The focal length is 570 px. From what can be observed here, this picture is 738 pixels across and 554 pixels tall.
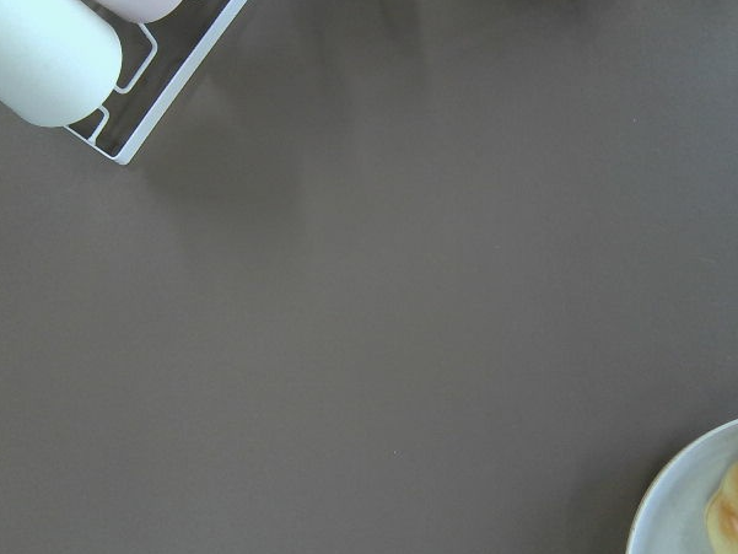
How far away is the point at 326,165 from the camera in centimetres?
39.4

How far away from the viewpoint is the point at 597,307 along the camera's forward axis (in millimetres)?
364

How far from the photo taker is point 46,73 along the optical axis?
29.2 cm

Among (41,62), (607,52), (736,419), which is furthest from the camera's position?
(607,52)

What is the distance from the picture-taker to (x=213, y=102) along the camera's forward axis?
16.06 inches

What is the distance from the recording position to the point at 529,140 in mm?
382

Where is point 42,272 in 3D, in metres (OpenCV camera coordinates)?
(-0.232, -0.003, 0.403)

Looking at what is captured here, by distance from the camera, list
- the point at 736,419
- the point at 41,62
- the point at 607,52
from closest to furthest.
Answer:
the point at 41,62, the point at 736,419, the point at 607,52

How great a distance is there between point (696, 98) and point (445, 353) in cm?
23.5

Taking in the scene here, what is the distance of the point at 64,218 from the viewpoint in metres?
0.41

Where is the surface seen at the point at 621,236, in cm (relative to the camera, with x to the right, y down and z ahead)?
(16.2, -2.6, 36.8)

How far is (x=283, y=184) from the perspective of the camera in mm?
395

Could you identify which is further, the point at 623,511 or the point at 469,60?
the point at 469,60

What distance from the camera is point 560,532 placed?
348 mm

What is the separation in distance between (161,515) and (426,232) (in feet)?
0.83

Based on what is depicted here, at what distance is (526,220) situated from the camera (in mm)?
375

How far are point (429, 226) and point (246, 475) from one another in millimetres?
202

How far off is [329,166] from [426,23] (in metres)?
0.12

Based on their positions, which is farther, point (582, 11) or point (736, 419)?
point (582, 11)

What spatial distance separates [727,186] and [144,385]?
404 millimetres

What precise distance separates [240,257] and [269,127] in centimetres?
9.4

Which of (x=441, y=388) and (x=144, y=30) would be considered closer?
(x=441, y=388)

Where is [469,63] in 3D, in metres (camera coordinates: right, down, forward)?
(0.069, -0.147, 0.393)
